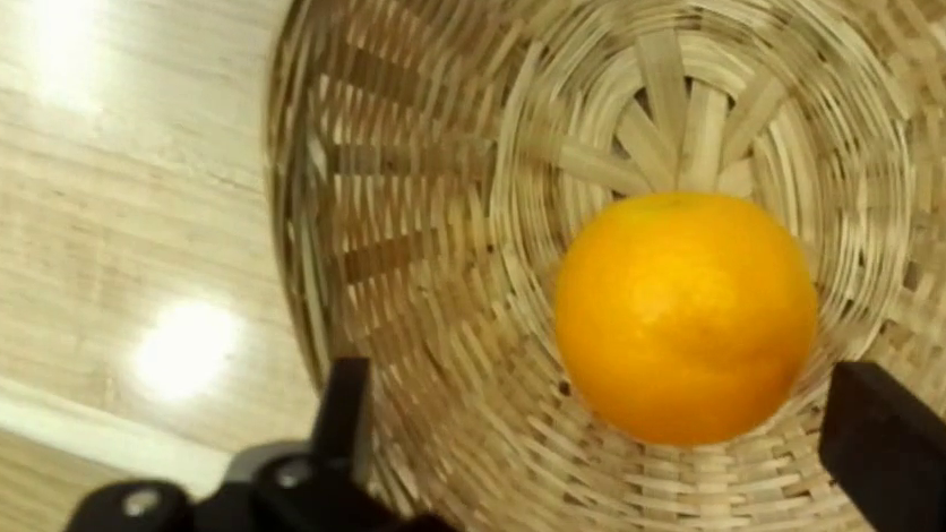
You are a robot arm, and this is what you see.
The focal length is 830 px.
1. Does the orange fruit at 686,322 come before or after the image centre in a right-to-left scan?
before
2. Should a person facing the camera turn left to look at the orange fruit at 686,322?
yes
